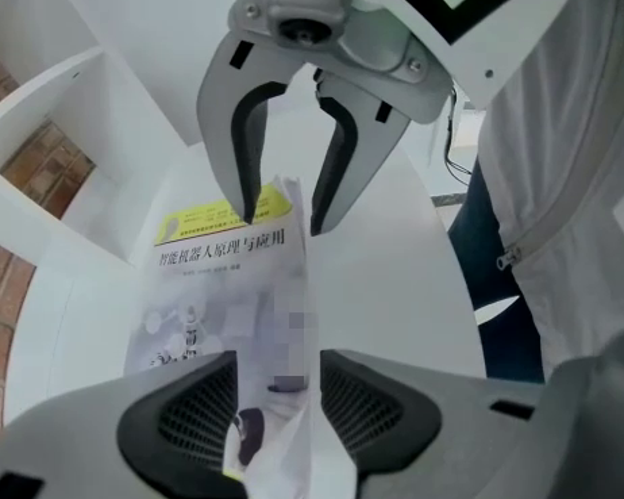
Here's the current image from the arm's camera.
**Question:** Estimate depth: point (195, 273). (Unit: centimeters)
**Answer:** 17.8 cm

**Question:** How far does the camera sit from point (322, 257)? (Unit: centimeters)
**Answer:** 17.3 cm

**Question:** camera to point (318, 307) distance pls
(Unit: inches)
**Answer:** 6.0 in

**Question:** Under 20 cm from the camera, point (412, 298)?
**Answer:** yes

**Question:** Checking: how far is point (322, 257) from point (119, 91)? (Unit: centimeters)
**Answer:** 43.1 cm

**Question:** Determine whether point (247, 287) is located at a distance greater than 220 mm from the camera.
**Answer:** no

